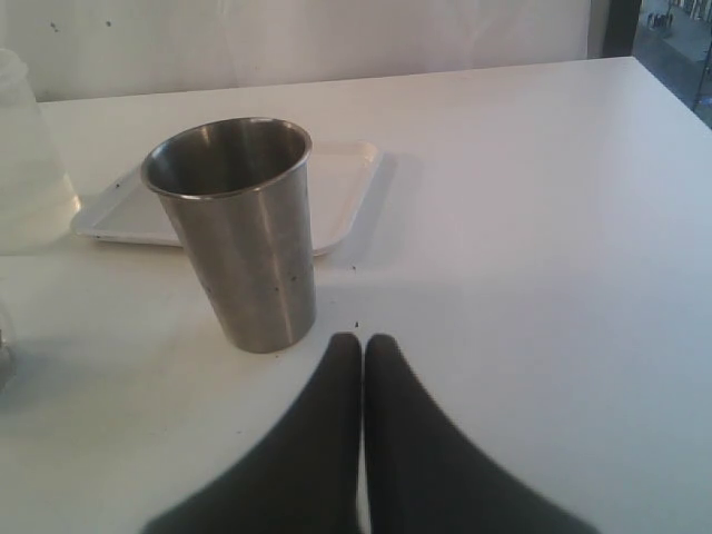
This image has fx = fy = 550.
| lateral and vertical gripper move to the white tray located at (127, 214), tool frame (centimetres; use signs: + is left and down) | [20.4, 7.6] |
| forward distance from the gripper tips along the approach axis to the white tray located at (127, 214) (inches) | 15.0 |
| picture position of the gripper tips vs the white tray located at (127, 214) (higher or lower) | lower |
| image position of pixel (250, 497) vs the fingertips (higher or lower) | lower |
